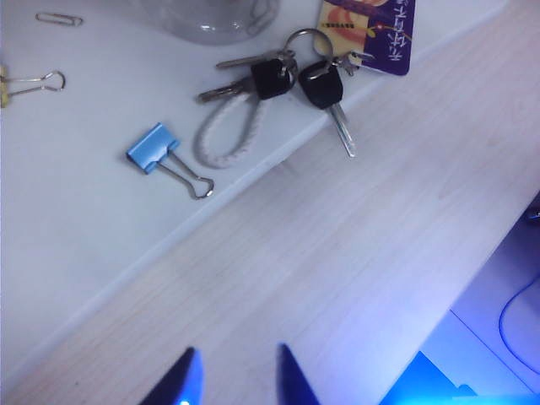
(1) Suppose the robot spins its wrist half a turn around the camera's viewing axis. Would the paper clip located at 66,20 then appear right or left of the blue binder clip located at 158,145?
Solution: right
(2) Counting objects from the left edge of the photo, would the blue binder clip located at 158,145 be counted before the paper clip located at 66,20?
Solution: no
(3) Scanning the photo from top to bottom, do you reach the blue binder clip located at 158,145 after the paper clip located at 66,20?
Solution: yes
